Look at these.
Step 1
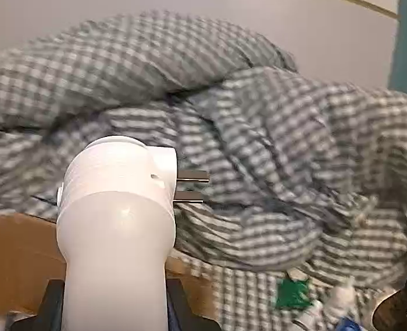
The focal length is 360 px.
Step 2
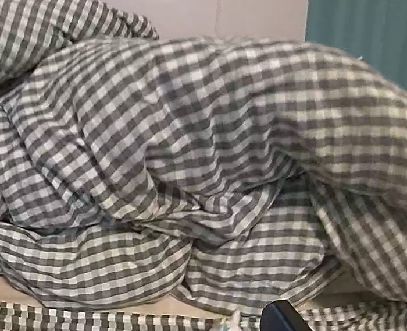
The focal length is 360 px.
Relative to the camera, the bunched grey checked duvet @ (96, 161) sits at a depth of 14.3 inches.
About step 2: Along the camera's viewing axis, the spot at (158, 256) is 16.5 inches out.
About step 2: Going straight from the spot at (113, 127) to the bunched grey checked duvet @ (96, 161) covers 1.7 inches.
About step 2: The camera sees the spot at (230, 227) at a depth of 15.4 inches.
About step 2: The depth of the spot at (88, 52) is 15.2 inches.
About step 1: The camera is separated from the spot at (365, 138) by 19.8 inches.
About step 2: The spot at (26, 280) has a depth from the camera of 14.5 inches.
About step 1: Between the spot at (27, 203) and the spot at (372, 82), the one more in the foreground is the spot at (27, 203).
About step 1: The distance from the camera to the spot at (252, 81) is 23.2 inches.
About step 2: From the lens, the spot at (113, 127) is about 13.8 inches away.
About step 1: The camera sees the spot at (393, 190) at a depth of 22.8 inches.
